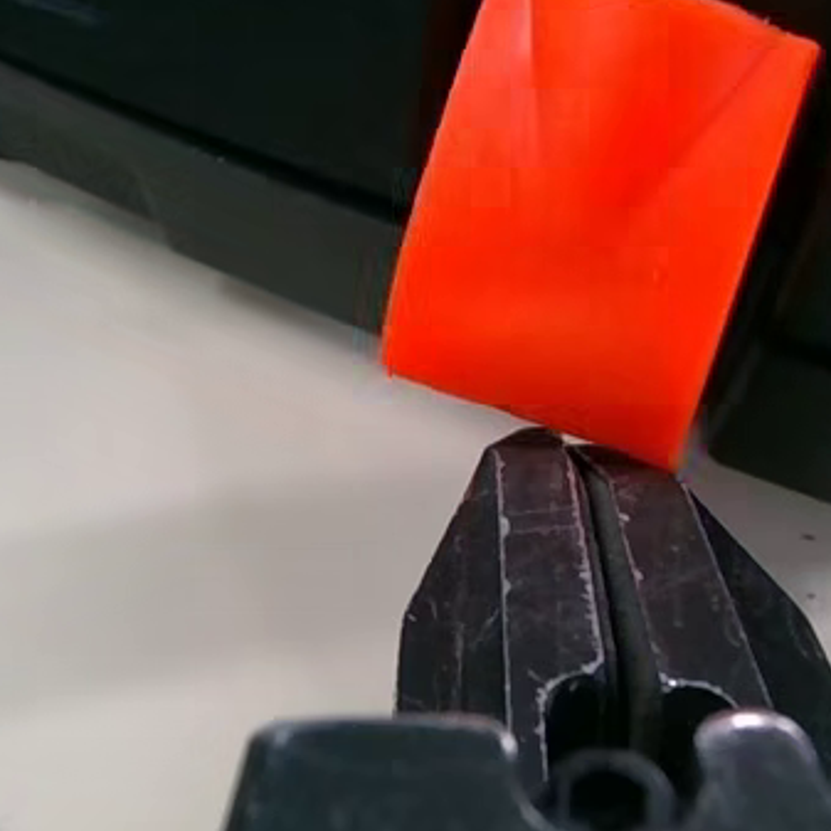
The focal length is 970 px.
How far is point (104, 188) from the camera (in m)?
0.142
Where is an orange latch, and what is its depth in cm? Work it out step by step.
Position in the image: (595, 213)
Endpoints: (432, 145), (749, 254)
Size in pixels = sqrt((749 - 432)**2 + (254 - 145)**2) = 335 px
Physical size ~ 2.8 cm
Depth = focal length * physical size / size in pixels = 970 * 2.8 / 335 = 8.1 cm
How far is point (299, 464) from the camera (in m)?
0.133
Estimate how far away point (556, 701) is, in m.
0.062
